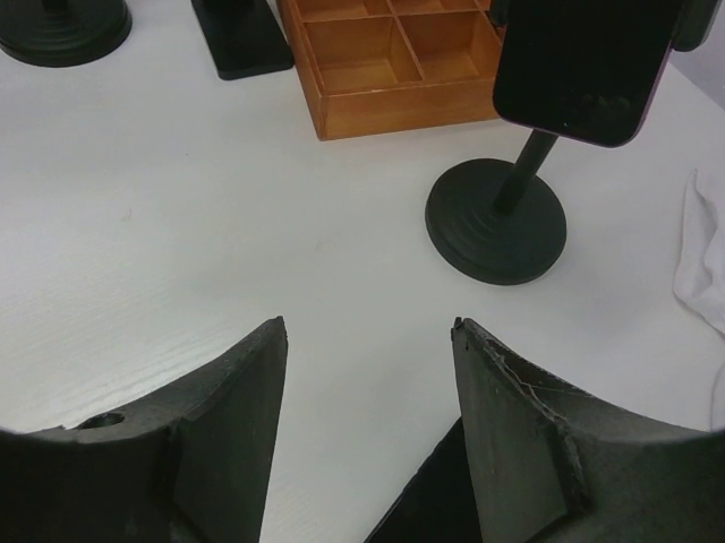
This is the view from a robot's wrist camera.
What's the camera depth reading for the point at (148, 292) (metres)?
=> About 0.334 metres
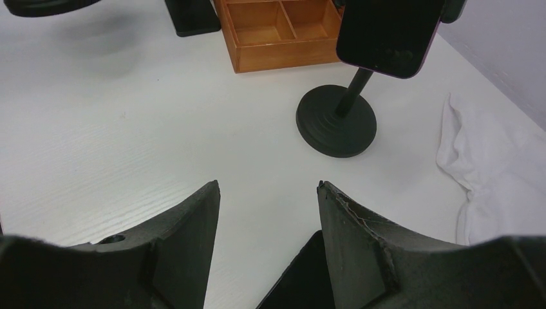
What's the camera depth reading for the point at (289, 116) (metres)?
=> About 0.383 metres
